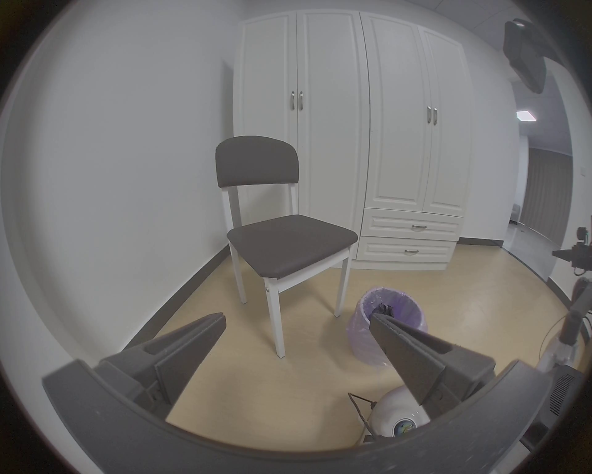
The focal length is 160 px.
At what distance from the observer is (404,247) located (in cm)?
96.2

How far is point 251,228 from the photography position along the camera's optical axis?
0.61 meters

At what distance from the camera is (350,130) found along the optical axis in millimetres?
746

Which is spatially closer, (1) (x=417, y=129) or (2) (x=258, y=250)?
(2) (x=258, y=250)

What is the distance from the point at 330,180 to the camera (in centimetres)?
87.6

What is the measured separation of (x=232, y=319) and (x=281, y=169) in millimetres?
754

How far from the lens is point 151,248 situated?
0.60 meters

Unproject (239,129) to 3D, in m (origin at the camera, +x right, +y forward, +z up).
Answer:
(-0.338, 0.819, 0.652)

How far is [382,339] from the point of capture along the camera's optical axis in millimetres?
71

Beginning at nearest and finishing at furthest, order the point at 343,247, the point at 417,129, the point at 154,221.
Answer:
the point at 343,247 → the point at 154,221 → the point at 417,129

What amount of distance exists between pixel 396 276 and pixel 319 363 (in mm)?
803

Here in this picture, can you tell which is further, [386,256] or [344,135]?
[386,256]

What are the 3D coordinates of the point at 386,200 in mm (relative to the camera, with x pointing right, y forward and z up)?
(545, 864, 225)

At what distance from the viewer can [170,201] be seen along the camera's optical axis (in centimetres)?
69.0

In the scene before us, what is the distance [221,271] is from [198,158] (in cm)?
78.1

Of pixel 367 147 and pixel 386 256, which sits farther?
pixel 386 256

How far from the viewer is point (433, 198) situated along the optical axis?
0.80m

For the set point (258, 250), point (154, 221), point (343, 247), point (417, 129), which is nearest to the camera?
point (258, 250)

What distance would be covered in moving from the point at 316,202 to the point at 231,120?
3.279 feet

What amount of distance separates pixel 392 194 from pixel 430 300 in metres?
0.68

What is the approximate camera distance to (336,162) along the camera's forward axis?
830 millimetres

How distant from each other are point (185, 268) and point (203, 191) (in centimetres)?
50.2

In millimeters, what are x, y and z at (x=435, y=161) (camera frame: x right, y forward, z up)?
(844, 711, 462)
